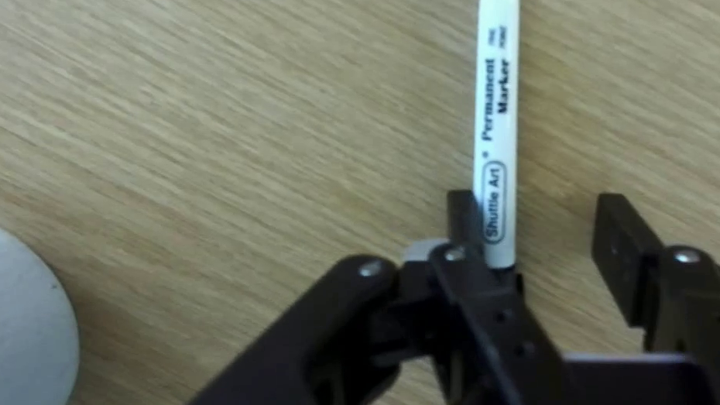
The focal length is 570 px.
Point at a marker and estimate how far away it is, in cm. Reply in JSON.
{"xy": [498, 97], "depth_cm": 15.2}
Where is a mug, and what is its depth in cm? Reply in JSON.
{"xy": [5, 329], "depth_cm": 14.8}
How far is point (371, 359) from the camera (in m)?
0.117
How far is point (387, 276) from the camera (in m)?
0.117
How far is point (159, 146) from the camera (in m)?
0.164
